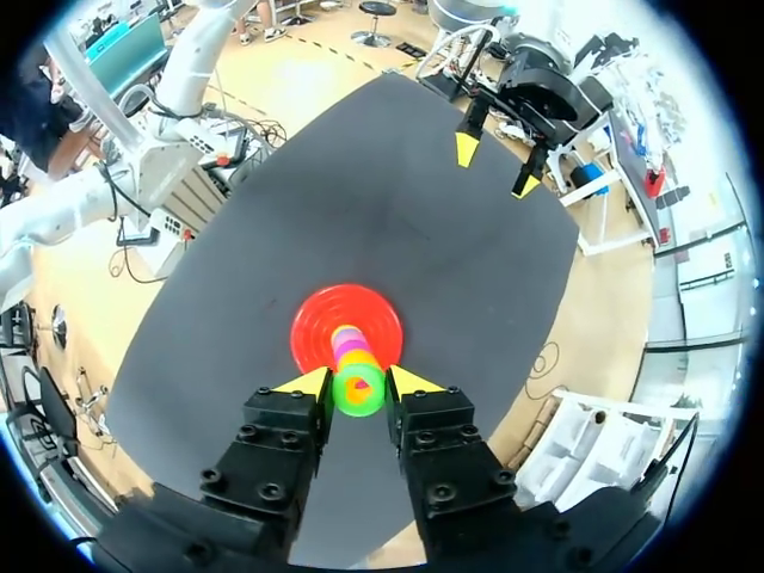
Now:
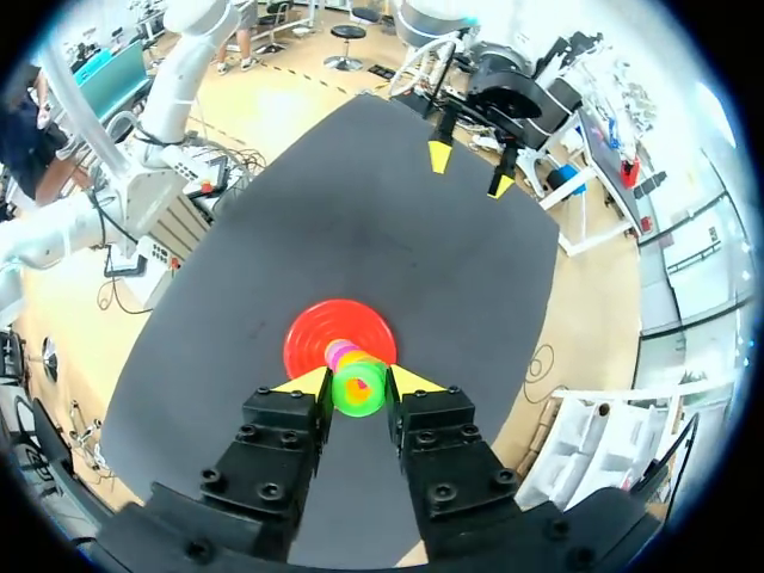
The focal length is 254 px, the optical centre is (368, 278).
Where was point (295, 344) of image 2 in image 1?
[303, 325]
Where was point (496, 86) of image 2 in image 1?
[532, 83]
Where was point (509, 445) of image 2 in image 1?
[504, 438]
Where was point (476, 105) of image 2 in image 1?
[509, 99]
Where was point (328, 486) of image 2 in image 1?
[324, 466]
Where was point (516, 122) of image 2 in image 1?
[549, 122]
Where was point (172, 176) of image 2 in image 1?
[187, 149]
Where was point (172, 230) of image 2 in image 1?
[186, 202]
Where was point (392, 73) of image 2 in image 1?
[420, 52]
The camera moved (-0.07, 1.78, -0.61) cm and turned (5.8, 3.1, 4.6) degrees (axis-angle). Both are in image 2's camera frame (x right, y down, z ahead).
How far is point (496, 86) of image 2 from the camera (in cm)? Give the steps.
Match in image 1: (532, 83)
Lens distortion: too large to triangulate
Estimated depth ≈ 18.1 cm
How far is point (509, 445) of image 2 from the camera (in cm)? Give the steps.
Match in image 1: (504, 438)
Lens distortion: too large to triangulate
Estimated depth ≈ 109.8 cm
